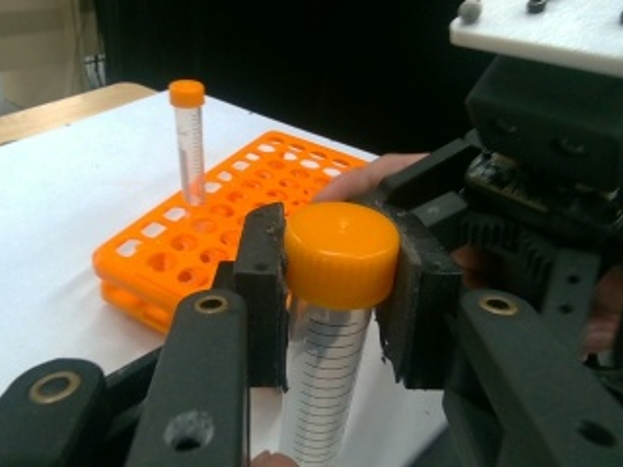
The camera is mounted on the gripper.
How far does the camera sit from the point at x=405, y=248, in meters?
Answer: 0.09 meters
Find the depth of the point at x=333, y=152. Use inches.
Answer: 16 inches
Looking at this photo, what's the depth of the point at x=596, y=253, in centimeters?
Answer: 13 centimeters
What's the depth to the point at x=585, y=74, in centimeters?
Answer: 12 centimeters
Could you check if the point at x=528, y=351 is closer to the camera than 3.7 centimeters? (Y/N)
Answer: N
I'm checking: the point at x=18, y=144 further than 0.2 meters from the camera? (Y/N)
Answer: Y
